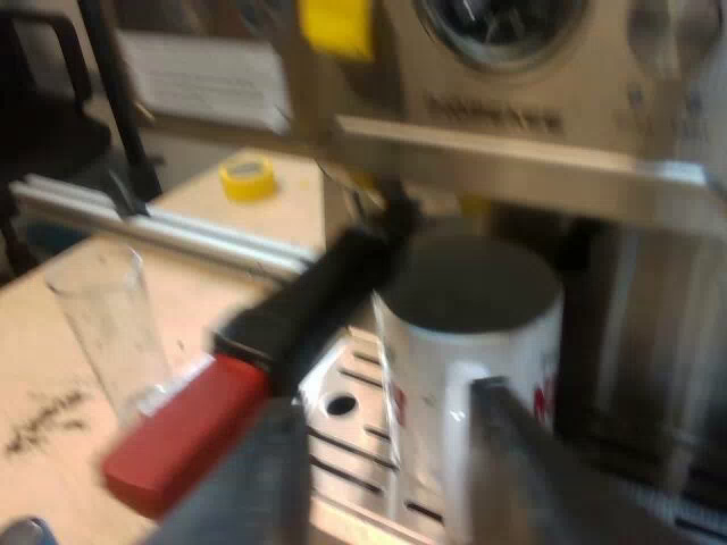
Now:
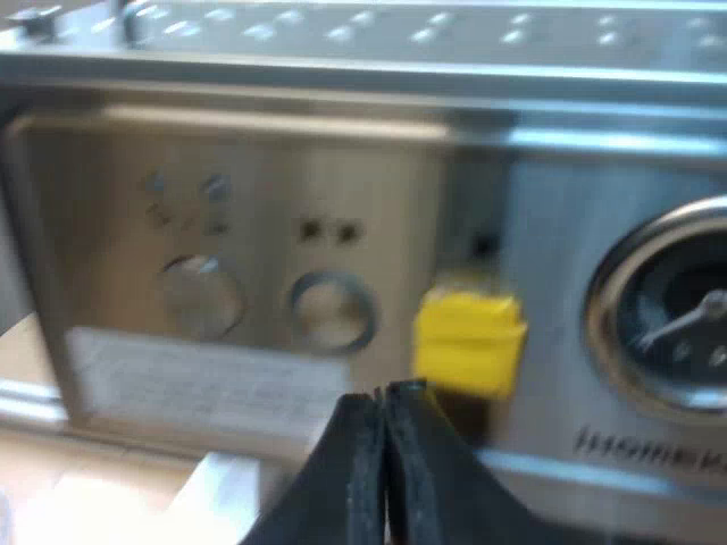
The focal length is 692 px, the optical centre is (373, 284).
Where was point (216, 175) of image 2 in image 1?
out of view
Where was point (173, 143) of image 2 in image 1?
out of view
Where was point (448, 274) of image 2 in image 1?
out of view
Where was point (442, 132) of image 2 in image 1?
out of view
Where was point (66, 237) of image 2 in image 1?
out of view
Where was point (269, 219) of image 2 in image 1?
out of view
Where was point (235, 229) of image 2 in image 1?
out of view
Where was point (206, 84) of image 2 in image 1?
out of view
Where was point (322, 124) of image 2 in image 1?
out of view
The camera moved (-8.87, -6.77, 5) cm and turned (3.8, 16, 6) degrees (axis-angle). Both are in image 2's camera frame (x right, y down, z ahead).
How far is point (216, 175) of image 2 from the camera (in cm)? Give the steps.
In image 1: out of view, so can't triangulate
Estimated depth ≈ 14.0 cm
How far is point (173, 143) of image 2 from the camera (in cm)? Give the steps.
In image 1: out of view, so can't triangulate
Estimated depth ≈ 13.8 cm
